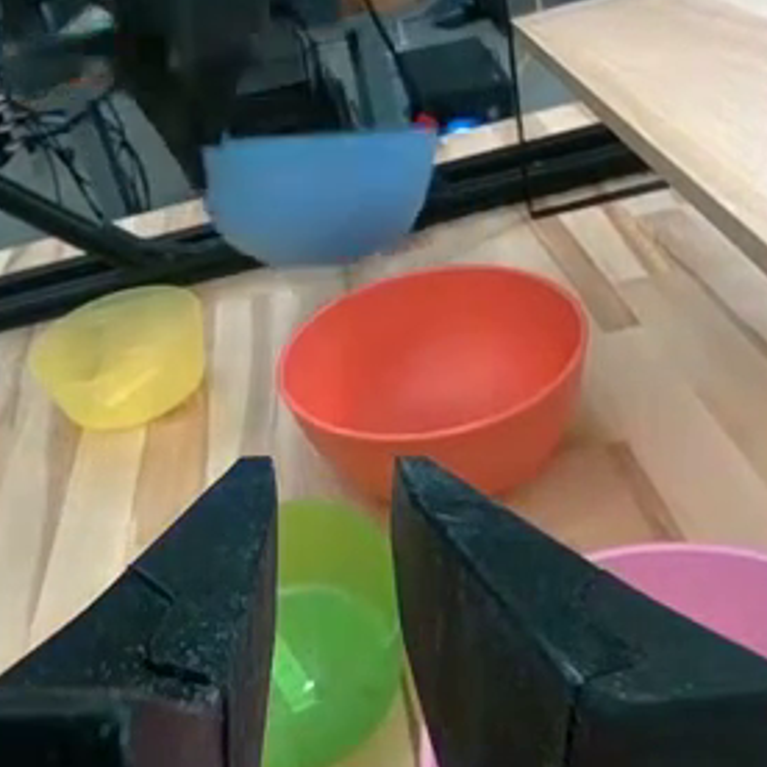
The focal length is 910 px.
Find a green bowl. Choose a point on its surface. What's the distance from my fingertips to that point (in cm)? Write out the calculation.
Where the fingertips would meet: pixel (349, 508), depth ≈ 10.9 cm
Green bowl: pixel (334, 673), depth ≈ 37.6 cm
Ahead = object depth − fingertip depth = 37.6 − 10.9 = 26.7 cm
Right of the fingertips ≈ 2.0 cm
Down from the fingertips ≈ 11.4 cm
Distance = √(ahead² + right² + down²) = √(26.7² + 2.0² + 11.4²) = 29.1 cm
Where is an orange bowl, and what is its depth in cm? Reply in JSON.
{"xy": [432, 368], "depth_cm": 50.2}
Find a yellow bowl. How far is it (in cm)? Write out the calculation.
Position in the image: (118, 357)
Opposite edges: (52, 395), (201, 321)
Apparent size = √((201 − 52)² + (395 − 321)²) = 166 px
Physical size ≈ 10.7 cm
Distance from the camera = focal length × physical size / apparent size = 910 × 10.7 / 166 = 58.7 cm
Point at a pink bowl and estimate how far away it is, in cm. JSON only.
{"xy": [765, 601], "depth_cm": 28.0}
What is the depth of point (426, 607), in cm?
9.1
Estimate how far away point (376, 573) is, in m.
0.408
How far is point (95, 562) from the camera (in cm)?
47.7
